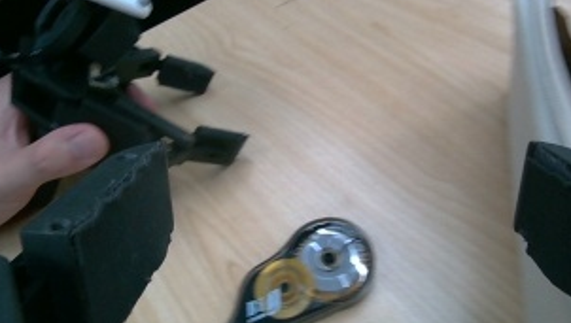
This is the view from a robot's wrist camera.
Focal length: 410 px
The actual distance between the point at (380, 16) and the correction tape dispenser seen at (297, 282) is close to 25.9 cm.
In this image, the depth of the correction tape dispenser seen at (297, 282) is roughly 21.6 cm.
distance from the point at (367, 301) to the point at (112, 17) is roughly 19.6 cm
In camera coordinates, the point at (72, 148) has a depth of 21.5 cm.
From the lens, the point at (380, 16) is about 36.5 cm away.
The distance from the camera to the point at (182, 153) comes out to 24.4 cm.
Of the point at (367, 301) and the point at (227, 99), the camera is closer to the point at (367, 301).
